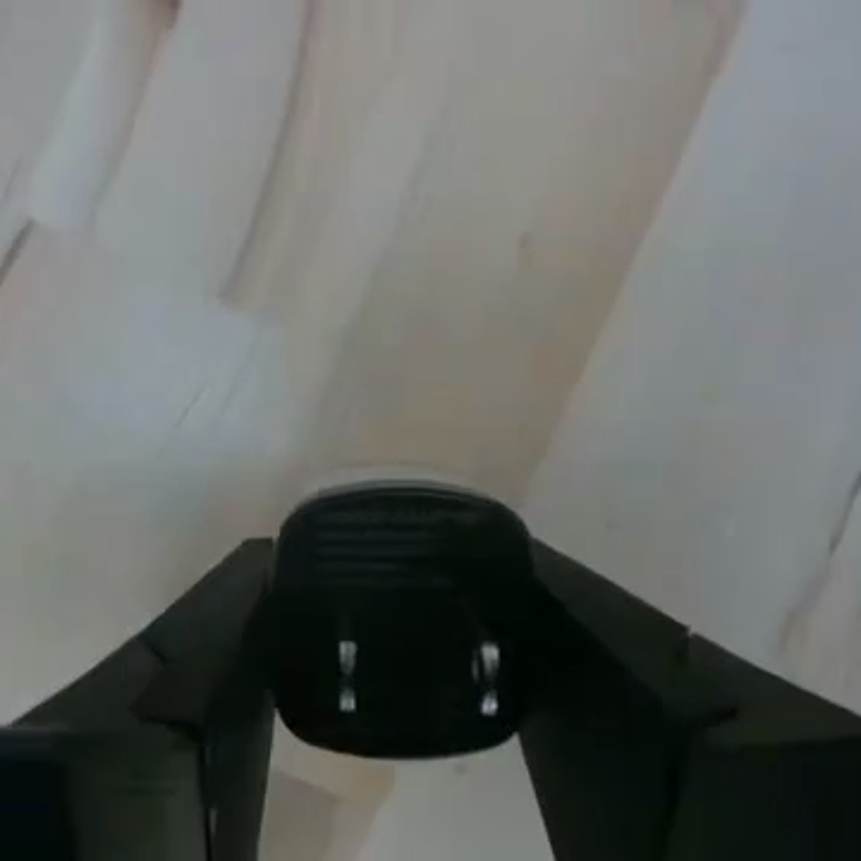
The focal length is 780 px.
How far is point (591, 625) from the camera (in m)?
0.08
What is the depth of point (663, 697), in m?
0.06
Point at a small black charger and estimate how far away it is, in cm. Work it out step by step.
Position in the image: (381, 615)
Edge pixels: (399, 759), (413, 485)
Apparent size = sqrt((413 - 399)^2 + (759 - 485)^2) = 274 px
True size ≈ 3.0 cm
Depth = focal length * true size / apparent size = 780 * 3.0 / 274 = 8.5 cm
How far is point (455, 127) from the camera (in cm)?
11.2
